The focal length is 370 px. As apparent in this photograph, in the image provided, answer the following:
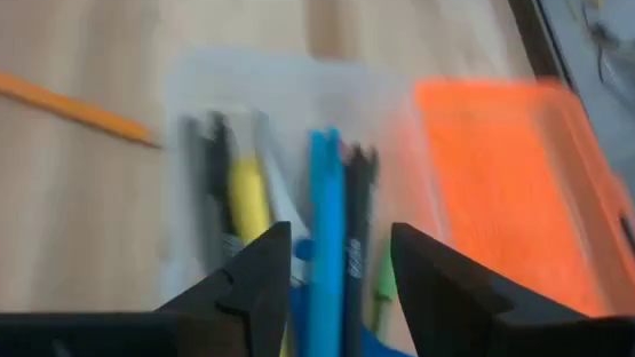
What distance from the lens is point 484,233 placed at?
0.784 ft

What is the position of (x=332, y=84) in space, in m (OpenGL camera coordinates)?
(0.008, 0.052, -0.206)

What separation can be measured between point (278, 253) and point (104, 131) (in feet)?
0.440

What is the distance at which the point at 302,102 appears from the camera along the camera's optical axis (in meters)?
0.222

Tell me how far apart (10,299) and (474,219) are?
0.789 feet

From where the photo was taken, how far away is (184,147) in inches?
7.25

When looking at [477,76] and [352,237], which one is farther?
[477,76]

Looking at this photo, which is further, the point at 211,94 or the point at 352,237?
the point at 211,94

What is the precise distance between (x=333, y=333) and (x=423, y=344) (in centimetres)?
7.4

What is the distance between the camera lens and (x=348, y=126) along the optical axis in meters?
0.226

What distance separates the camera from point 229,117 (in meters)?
0.197

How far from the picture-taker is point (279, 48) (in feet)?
0.764

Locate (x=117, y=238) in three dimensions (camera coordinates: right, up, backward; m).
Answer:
(-0.088, -0.026, -0.160)

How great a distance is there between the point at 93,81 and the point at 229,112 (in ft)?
0.221

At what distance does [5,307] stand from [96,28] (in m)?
0.137

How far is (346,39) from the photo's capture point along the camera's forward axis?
0.853 feet

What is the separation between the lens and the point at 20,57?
0.552ft

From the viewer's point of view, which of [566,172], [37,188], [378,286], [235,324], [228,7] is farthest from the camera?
[566,172]

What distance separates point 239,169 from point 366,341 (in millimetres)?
97

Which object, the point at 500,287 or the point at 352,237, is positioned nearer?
the point at 500,287

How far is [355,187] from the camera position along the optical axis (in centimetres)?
19.7

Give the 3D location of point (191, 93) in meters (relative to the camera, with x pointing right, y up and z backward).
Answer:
(-0.068, 0.046, -0.198)

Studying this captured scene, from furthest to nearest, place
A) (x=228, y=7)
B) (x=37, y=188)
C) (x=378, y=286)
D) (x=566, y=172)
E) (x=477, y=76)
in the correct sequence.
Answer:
(x=477, y=76), (x=566, y=172), (x=228, y=7), (x=378, y=286), (x=37, y=188)
